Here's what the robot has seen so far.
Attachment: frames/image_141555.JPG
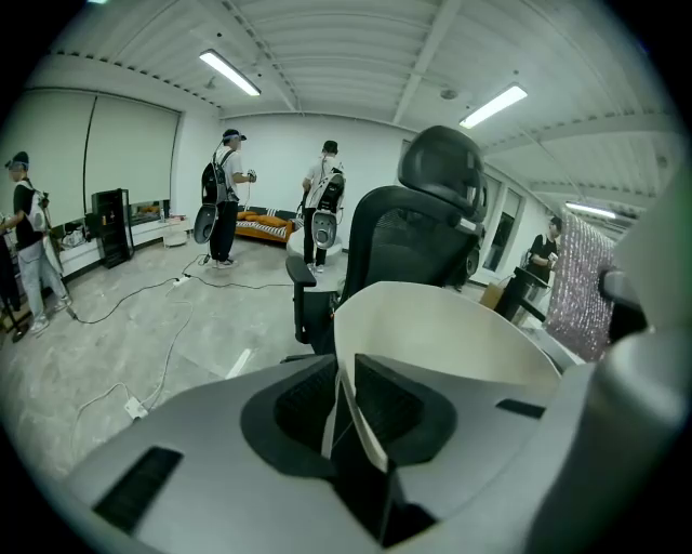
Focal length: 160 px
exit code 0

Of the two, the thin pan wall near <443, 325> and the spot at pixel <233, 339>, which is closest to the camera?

Going with the thin pan wall near <443, 325>.

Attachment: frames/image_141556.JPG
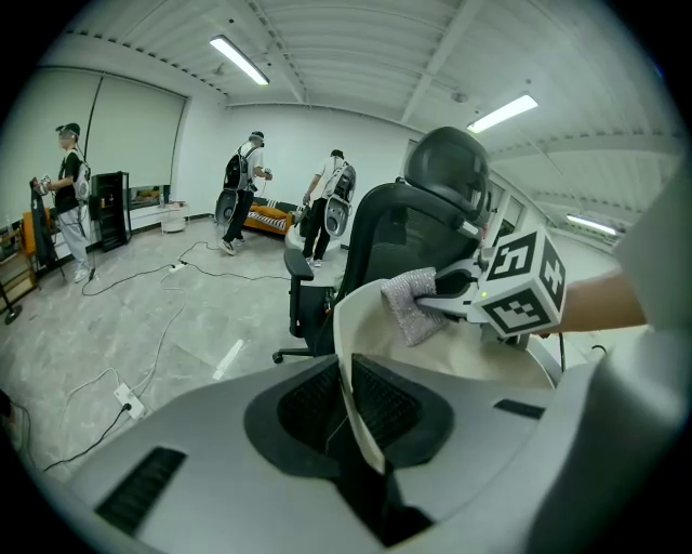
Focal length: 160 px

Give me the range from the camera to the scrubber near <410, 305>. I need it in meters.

Approximately 0.25 metres.

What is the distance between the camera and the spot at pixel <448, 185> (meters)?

0.29 metres, roughly.

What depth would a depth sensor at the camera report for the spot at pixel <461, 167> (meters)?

0.29 metres, roughly.

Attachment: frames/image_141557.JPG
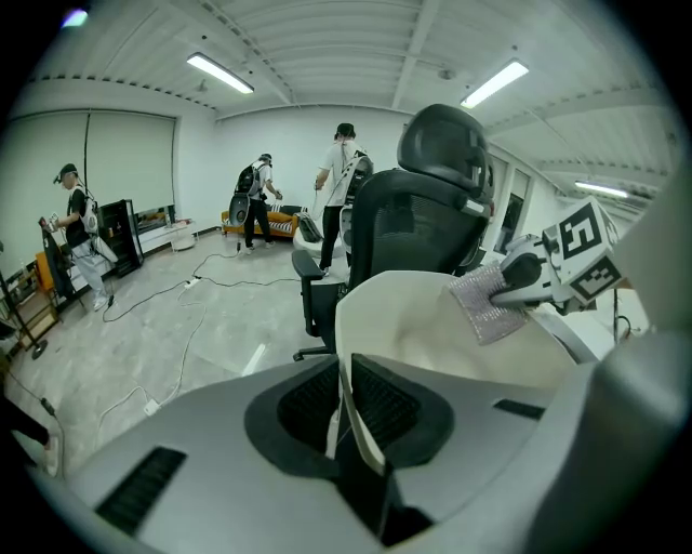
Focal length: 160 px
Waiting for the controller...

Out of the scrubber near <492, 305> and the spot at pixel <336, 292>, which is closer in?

The scrubber near <492, 305>.

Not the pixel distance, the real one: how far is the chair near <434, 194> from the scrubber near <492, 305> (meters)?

Around 0.22 metres.

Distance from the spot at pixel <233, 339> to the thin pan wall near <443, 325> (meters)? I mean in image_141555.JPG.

I'd say 1.31 metres.

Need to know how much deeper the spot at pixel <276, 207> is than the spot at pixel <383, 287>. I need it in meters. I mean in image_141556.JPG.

Something like 2.71 metres.

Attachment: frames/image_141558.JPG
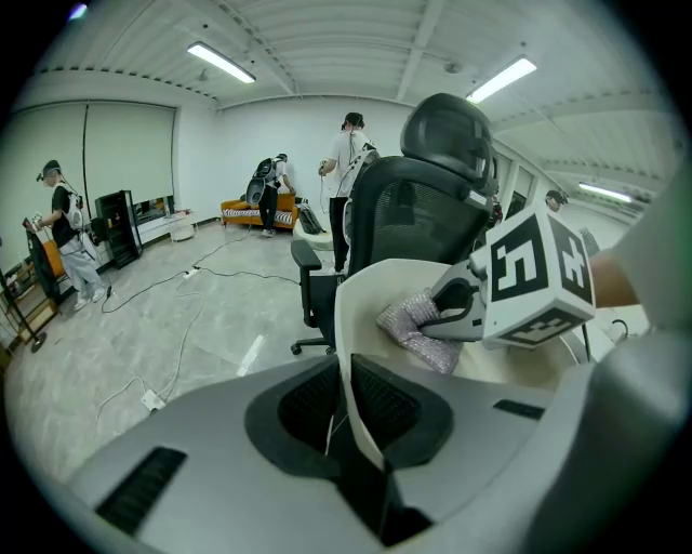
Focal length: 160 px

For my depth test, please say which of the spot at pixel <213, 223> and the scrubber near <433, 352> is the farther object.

The spot at pixel <213, 223> is farther.

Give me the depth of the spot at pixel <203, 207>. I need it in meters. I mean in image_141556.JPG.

2.84 metres.

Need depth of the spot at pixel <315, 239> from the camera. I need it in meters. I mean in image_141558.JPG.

About 2.41 metres.

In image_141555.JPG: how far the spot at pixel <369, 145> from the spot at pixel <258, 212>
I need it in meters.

2.60 metres

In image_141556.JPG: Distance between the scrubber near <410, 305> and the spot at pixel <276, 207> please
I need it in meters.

~3.39 metres

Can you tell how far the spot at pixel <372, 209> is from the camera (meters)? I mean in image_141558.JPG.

0.28 metres from the camera.

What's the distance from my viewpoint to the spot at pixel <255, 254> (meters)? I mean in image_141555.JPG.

I'd say 2.38 metres.

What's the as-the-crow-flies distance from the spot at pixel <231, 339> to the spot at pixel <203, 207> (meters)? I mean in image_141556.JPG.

approx 3.65 metres

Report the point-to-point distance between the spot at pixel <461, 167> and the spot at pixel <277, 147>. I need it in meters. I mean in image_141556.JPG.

Looks like 3.72 metres.

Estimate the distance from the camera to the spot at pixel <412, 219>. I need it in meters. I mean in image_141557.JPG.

0.31 metres.

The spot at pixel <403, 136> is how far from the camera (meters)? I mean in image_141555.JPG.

I'd estimate 2.51 metres.

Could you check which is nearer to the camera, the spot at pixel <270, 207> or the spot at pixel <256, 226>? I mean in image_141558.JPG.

The spot at pixel <270, 207> is the nearer one.

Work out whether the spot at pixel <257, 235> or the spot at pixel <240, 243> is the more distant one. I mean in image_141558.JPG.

The spot at pixel <257, 235>.

